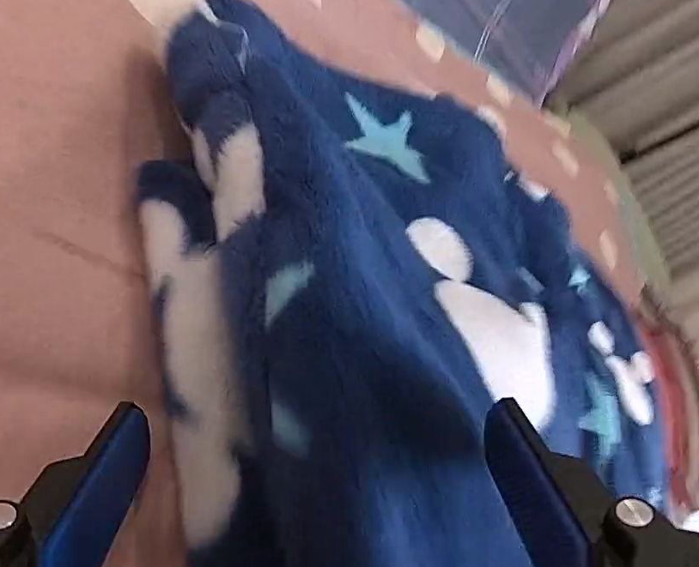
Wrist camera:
point (34, 449) or point (171, 412) in front = Point (34, 449)
measured depth of point (160, 113) = 157 mm
point (34, 449) ↔ point (209, 262) distance = 58 mm
point (209, 262) distance to camera = 121 mm
point (237, 377) z-depth = 110 mm
camera-nearest of point (189, 565) and point (138, 280) = Point (189, 565)
